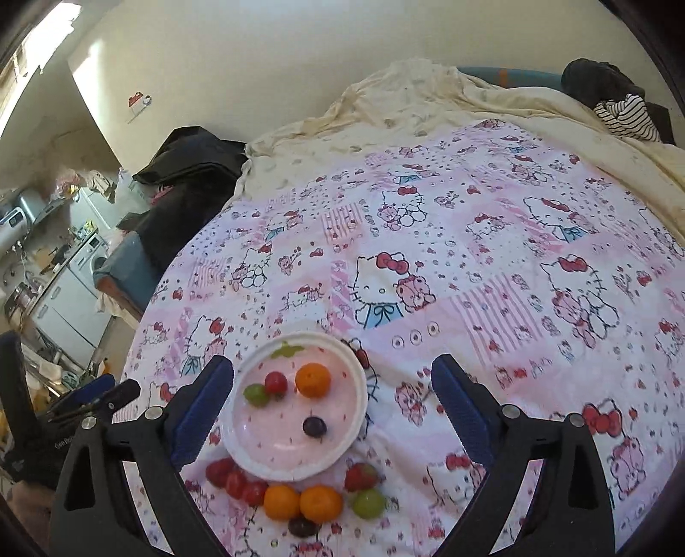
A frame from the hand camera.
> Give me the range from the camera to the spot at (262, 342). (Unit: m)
Roughly 0.374 meters.
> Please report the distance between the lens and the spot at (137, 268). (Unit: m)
The depth is 0.537 meters.
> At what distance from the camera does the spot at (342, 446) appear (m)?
0.230 meters or so.
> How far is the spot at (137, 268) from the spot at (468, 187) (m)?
Looks like 0.778 meters.
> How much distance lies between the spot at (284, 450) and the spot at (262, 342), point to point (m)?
The distance is about 0.163 meters.
